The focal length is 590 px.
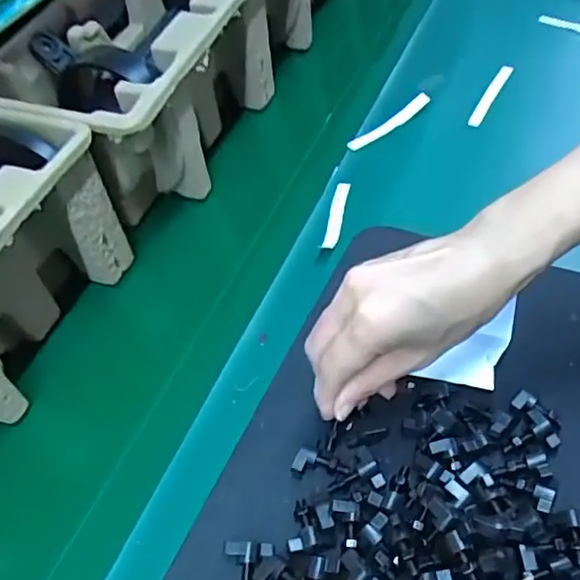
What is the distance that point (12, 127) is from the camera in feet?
1.41

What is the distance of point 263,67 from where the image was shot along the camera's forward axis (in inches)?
22.38

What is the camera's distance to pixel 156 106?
0.43 m

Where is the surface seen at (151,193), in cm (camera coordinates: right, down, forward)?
(-10.6, -7.1, 51.2)

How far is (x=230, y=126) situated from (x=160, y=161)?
0.393 ft

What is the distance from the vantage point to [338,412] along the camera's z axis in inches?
12.68

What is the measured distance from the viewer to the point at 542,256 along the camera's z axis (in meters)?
0.29

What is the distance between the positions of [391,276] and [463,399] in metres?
0.11

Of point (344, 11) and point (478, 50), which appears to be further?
point (344, 11)

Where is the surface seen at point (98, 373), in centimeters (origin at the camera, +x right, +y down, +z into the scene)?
(-14.2, 6.7, 46.7)

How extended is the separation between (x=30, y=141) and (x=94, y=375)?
0.532ft

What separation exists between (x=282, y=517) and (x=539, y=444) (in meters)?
0.15

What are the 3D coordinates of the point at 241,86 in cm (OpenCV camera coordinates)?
(-3.7, -17.2, 57.1)

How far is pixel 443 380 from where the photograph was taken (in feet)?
1.15

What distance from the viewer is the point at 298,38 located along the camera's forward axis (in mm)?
641

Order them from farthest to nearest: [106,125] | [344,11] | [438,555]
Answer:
[344,11] > [106,125] > [438,555]

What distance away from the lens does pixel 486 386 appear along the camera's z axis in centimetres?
34.3

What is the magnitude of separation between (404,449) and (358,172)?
25.5cm

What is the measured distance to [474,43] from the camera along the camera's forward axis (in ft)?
1.90

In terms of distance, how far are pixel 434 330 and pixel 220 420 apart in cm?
15.7

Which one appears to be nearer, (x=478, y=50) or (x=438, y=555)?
(x=438, y=555)

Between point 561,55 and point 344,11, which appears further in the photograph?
point 344,11

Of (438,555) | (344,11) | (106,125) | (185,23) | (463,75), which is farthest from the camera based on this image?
(344,11)
